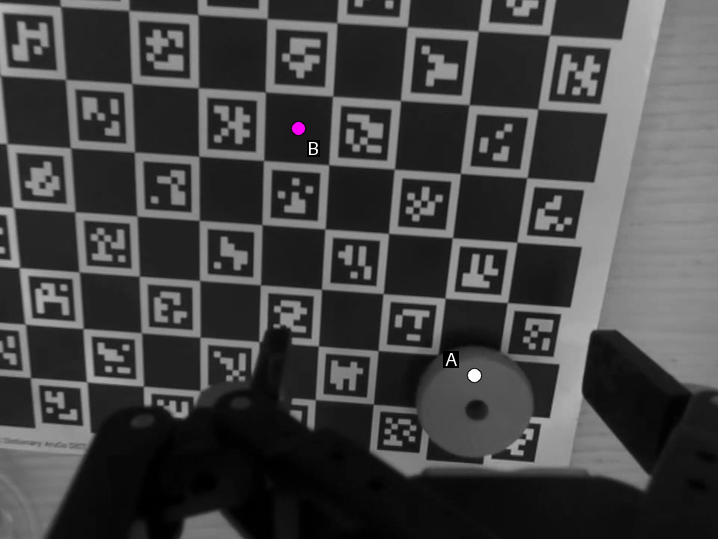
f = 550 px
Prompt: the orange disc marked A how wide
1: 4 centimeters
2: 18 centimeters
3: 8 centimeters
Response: 1: 4 centimeters

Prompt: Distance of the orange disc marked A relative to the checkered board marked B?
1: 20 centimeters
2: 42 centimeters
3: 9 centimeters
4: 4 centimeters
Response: 3: 9 centimeters

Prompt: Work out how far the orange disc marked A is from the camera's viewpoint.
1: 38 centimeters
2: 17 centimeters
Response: 2: 17 centimeters

